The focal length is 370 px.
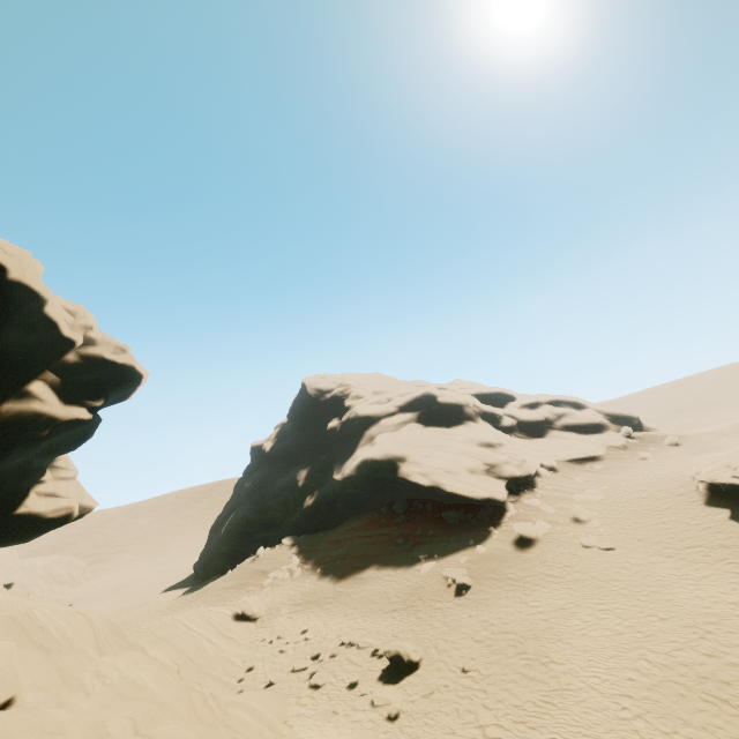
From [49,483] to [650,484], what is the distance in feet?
110

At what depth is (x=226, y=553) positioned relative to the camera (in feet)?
133

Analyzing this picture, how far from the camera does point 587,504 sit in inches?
1021

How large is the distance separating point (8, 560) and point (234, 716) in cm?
8331

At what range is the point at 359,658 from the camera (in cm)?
1628

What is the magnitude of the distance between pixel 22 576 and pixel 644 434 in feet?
293

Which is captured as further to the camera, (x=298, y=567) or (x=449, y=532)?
(x=298, y=567)

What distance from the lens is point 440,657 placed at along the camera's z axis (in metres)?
14.8

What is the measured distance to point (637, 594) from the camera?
51.4 feet

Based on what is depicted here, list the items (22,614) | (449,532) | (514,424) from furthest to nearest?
1. (514,424)
2. (449,532)
3. (22,614)

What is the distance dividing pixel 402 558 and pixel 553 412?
25.8 metres

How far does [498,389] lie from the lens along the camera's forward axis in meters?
43.6

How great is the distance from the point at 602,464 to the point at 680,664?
24408mm

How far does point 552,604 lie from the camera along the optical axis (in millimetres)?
16562

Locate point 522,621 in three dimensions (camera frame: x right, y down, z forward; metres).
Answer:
(6.55, 10.80, 15.82)

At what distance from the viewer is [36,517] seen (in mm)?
10688

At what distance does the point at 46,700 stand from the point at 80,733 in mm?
1855

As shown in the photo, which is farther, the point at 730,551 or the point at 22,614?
the point at 730,551

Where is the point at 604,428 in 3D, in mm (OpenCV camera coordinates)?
(25100, 6352, 39469)

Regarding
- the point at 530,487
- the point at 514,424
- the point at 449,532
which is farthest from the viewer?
the point at 514,424

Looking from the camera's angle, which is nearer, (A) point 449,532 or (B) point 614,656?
(B) point 614,656

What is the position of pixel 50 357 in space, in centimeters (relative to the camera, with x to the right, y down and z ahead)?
(-784, -30, 907)

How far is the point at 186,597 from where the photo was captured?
1310 inches
